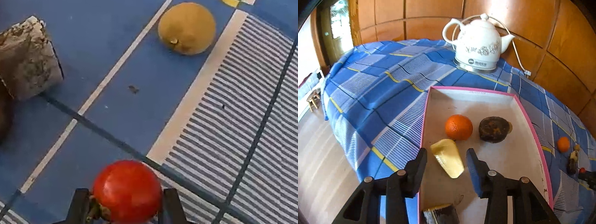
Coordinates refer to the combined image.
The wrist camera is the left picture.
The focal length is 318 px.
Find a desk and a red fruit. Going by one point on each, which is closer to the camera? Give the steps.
Desk: pixel (287, 88), depth ≈ 15.3 cm
Red fruit: pixel (128, 193), depth ≈ 10.8 cm
Depths: 10.8 < 15.3
Closer to the camera: red fruit
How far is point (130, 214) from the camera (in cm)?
10.8
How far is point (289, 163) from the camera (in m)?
0.14
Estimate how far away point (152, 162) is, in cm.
13.7
